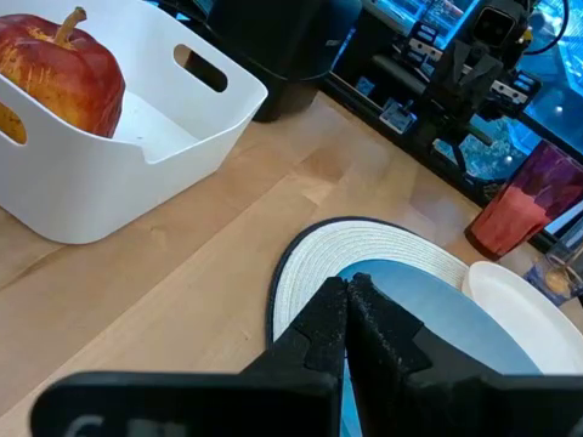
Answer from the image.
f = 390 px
camera image wise should i go up or down to be aiming at the red apple
Reply in plain English.
Shift up, then it points at the red apple.

Determine if the end effector, advanced 6 cm along its pointing direction, would still be short of the red apple.
Yes

Which way to the red apple from the tool tip, left or right? Reply in plain English.
That's left.

